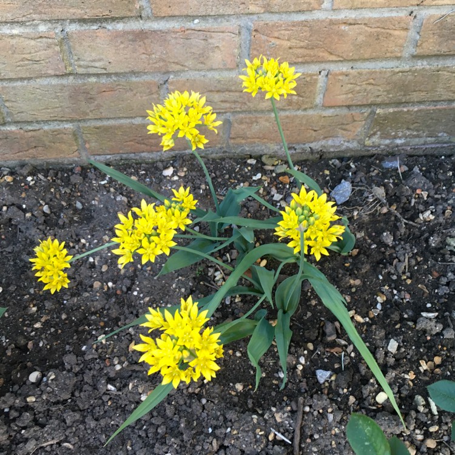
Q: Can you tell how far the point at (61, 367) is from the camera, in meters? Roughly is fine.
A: The depth is 0.73 m.
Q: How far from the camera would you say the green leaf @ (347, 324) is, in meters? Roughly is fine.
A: I'd estimate 0.59 m.
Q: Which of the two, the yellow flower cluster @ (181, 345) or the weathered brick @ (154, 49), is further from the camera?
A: That would be the weathered brick.
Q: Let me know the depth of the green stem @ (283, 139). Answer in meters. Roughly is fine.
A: It's roughly 0.69 m from the lens.
